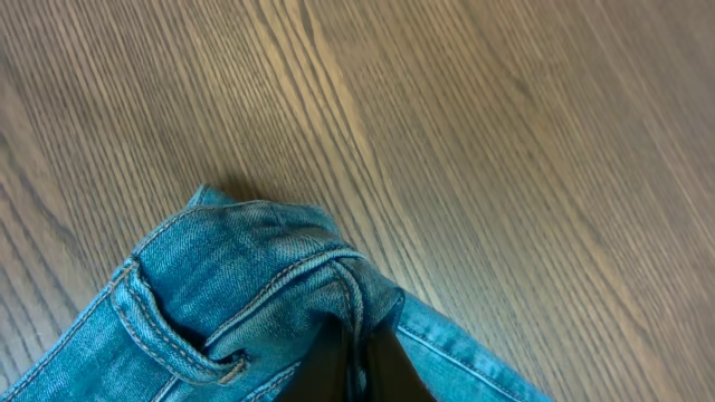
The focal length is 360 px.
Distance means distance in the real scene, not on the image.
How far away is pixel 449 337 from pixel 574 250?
0.105m

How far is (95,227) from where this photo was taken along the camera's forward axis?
18.2 centimetres

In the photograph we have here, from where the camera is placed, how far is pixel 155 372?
6.31 inches

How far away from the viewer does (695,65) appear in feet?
0.942

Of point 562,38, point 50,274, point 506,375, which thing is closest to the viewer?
point 50,274

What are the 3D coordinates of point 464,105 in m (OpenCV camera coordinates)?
(0.069, -0.063, 0.238)

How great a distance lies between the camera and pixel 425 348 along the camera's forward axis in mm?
203

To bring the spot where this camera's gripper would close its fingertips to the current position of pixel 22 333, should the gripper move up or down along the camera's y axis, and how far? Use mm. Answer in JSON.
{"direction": "down", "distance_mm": 28}

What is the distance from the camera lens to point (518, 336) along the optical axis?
21.9cm

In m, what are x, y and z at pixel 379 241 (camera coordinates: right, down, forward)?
(0.012, 0.023, 0.211)

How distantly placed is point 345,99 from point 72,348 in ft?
0.618

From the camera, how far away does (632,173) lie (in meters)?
0.257

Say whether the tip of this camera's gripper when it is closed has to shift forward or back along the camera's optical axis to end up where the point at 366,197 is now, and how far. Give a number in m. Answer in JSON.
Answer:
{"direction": "forward", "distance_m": 0.119}

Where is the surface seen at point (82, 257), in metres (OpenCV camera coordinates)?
(-0.138, 0.028, 0.179)

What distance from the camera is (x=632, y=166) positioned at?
25.8cm

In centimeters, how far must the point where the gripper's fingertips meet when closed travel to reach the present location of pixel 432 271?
12.8

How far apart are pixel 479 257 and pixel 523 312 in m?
0.043

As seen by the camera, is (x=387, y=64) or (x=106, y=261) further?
(x=387, y=64)

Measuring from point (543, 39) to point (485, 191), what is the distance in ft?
0.417

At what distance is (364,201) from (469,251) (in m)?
0.072

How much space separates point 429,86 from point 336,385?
21.0 centimetres

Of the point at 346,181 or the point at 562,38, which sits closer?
the point at 346,181

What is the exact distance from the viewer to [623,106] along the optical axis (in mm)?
266

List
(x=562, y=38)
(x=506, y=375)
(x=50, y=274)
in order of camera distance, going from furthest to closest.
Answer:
1. (x=562, y=38)
2. (x=506, y=375)
3. (x=50, y=274)

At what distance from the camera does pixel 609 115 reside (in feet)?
0.857

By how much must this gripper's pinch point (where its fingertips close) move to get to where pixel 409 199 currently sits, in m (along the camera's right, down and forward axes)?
(0.032, -0.035, 0.124)
